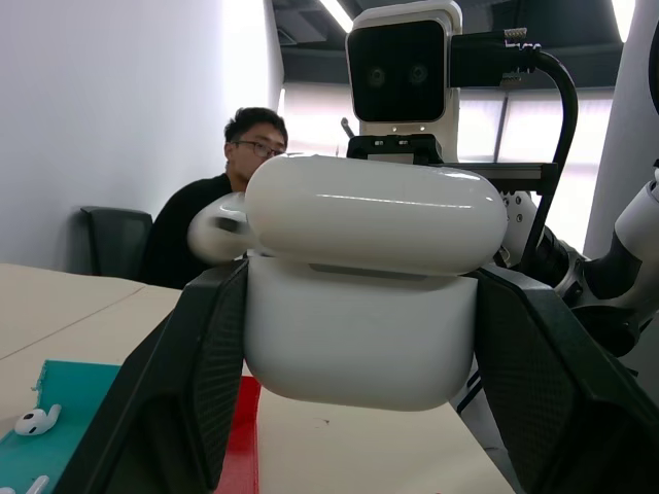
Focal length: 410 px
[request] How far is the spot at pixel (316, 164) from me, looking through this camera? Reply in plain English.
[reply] Estimated at 80 millimetres.
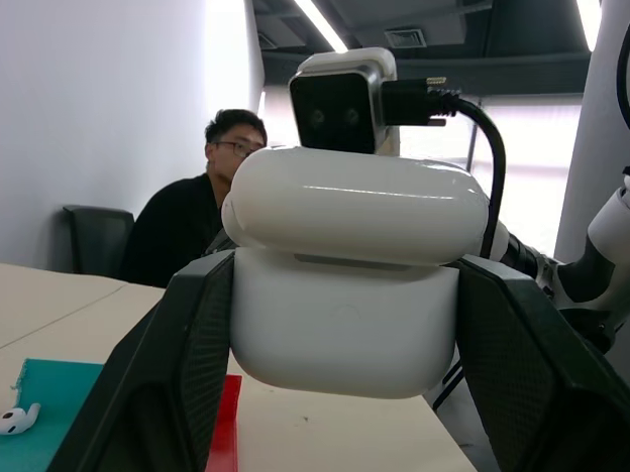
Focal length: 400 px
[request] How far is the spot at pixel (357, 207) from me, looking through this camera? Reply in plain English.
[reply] Estimated at 77 millimetres.
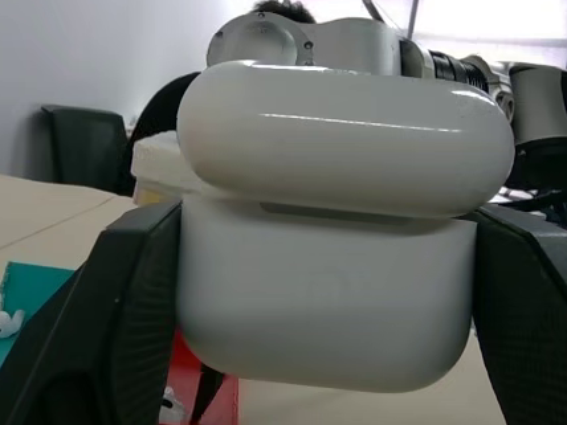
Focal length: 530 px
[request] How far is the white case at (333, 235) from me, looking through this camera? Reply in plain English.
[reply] Estimated at 85 millimetres.
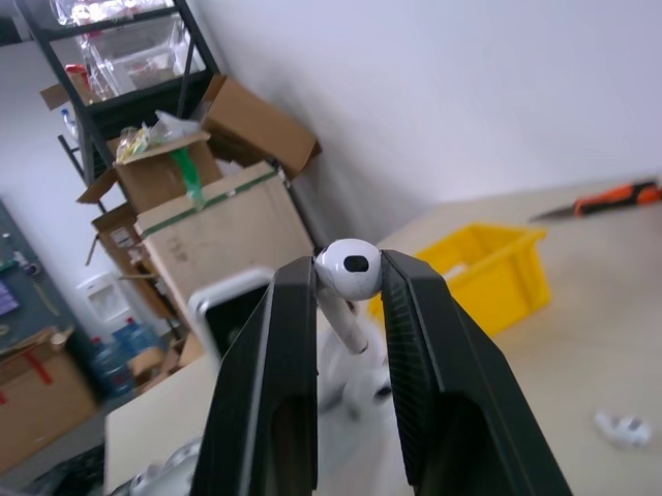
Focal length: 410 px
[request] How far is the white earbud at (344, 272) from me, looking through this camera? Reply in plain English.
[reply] Estimated at 97 millimetres.
